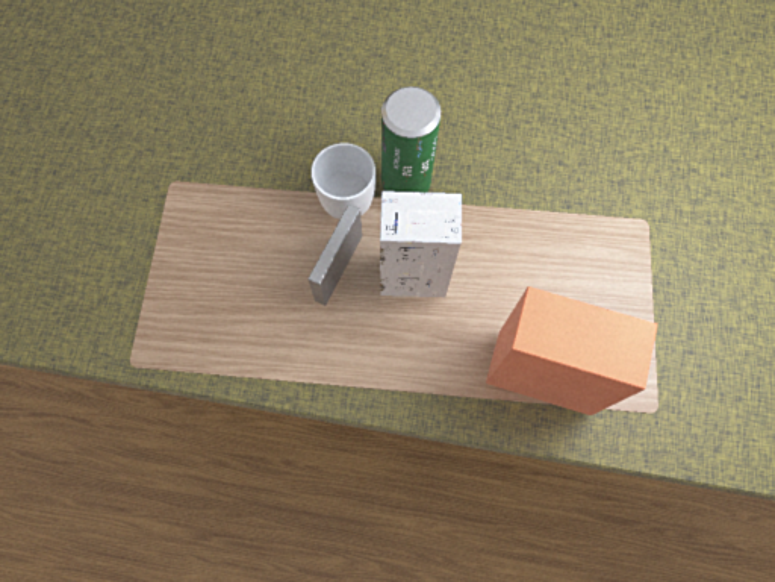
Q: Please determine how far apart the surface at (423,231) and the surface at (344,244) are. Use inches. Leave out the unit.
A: 4.4
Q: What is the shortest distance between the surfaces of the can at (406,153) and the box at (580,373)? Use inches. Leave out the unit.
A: 6.4
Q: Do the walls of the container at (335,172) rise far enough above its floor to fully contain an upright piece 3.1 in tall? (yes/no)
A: no
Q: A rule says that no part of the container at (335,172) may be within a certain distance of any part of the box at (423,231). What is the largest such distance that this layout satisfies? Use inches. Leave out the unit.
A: 1.8
